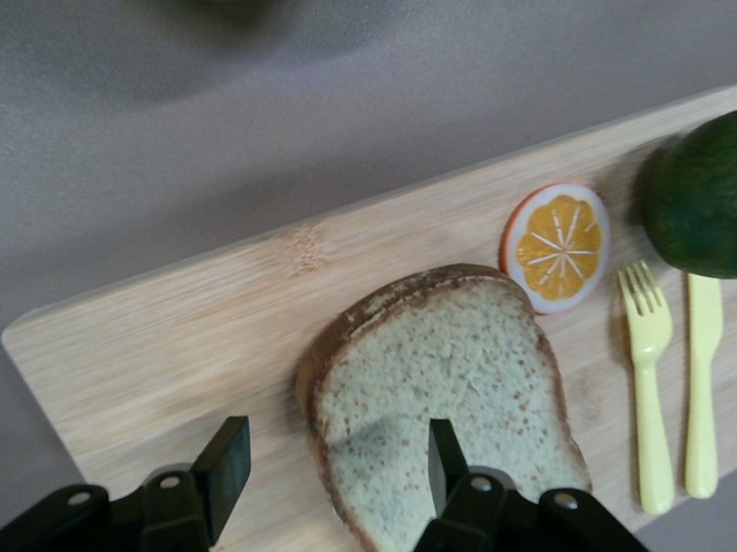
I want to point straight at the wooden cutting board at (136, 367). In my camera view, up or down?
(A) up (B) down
A
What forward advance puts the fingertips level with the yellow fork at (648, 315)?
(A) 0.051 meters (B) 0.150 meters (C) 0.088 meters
A
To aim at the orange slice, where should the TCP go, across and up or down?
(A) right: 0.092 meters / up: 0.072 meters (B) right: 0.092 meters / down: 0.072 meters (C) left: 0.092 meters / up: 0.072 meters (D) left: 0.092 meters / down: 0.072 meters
A
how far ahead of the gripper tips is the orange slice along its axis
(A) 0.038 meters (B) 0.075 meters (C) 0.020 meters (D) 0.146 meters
A
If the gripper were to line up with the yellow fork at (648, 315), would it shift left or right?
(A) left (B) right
B
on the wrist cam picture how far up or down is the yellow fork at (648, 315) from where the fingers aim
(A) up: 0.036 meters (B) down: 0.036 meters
A
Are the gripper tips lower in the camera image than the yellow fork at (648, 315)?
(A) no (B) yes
B
